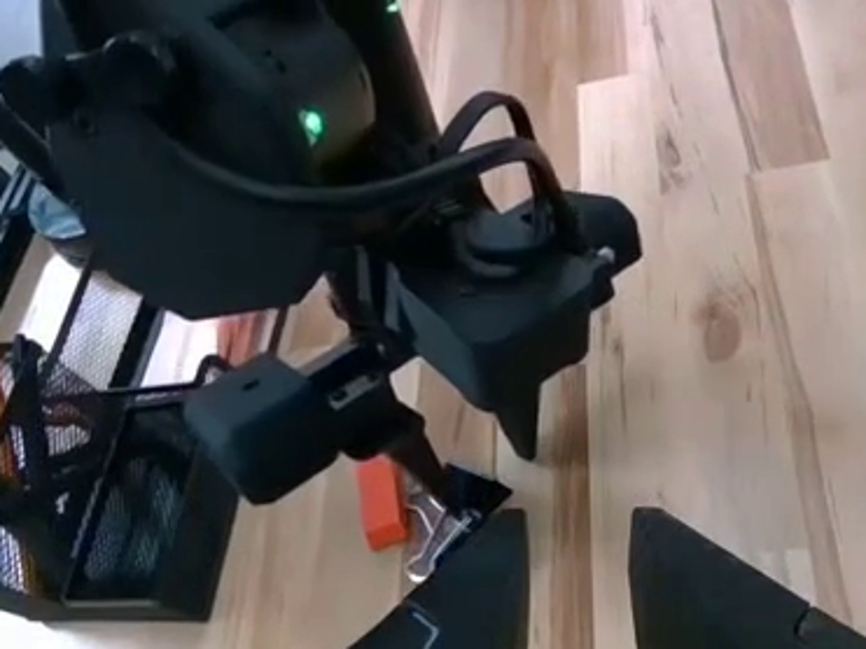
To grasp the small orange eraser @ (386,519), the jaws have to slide left.
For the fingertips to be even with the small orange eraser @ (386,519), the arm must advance 20 cm.
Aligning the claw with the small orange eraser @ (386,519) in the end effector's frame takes 7 cm left and 10 cm down.
